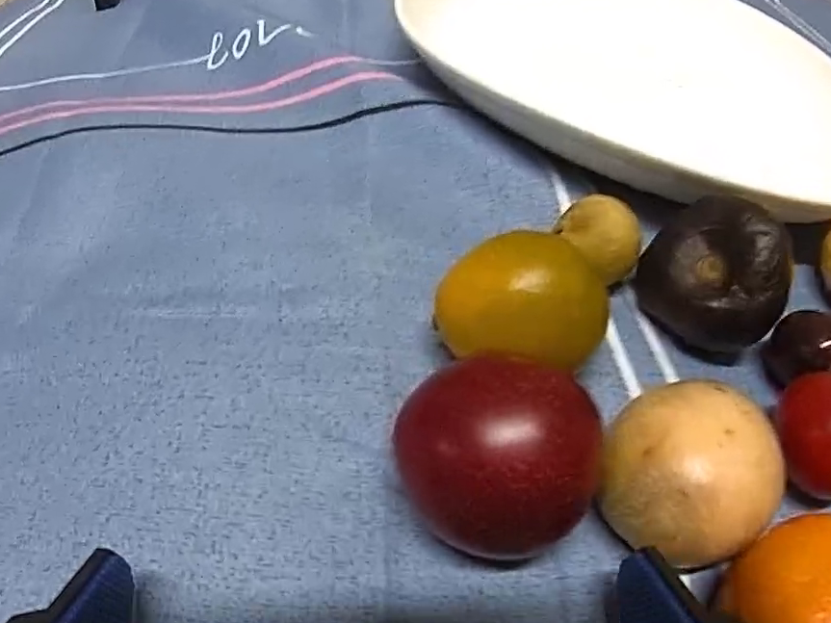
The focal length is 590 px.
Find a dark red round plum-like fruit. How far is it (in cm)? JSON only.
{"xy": [498, 443], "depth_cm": 10.2}
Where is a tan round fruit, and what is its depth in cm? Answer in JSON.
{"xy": [690, 486], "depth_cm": 10.6}
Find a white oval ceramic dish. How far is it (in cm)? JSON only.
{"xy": [659, 82], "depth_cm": 23.9}
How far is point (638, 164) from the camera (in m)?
0.161
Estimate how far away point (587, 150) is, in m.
0.169
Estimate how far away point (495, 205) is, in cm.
18.7
